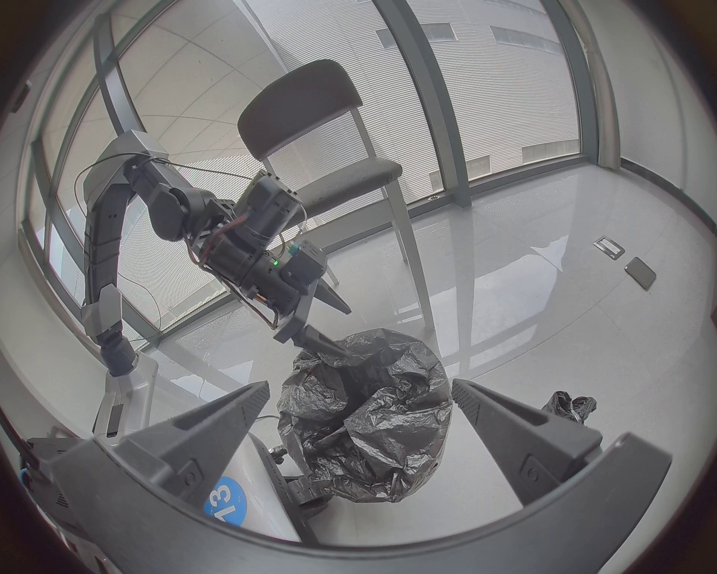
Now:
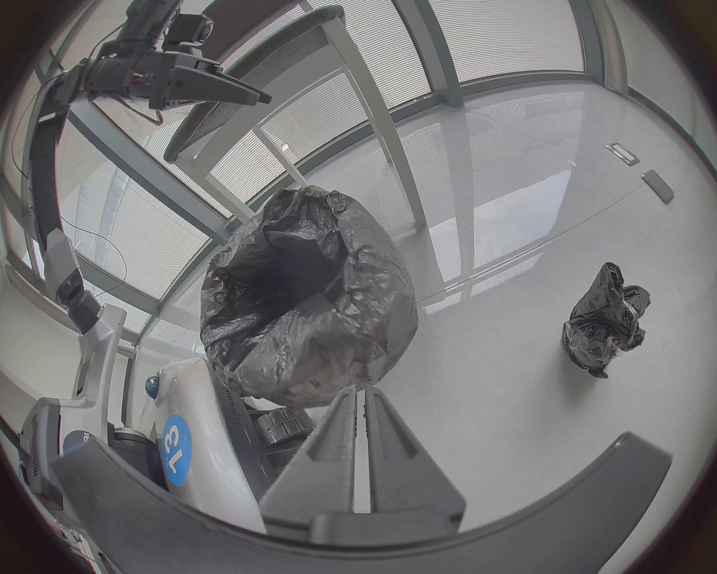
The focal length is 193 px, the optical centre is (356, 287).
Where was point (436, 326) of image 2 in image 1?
hidden
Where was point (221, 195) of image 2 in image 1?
hidden
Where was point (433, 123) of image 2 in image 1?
[443, 221]
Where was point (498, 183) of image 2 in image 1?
[495, 293]
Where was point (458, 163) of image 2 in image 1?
[463, 270]
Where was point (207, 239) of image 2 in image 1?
[224, 290]
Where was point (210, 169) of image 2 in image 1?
hidden
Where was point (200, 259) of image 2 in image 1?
[214, 307]
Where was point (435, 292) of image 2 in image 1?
hidden
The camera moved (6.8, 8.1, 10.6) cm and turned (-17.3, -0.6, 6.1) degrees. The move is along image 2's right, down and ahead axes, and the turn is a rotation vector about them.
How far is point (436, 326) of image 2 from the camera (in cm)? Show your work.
Match in image 1: hidden, so can't triangulate
Depth ≈ 32.2 cm
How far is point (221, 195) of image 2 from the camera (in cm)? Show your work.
Match in image 1: hidden, so can't triangulate
Depth ≈ 31.5 cm
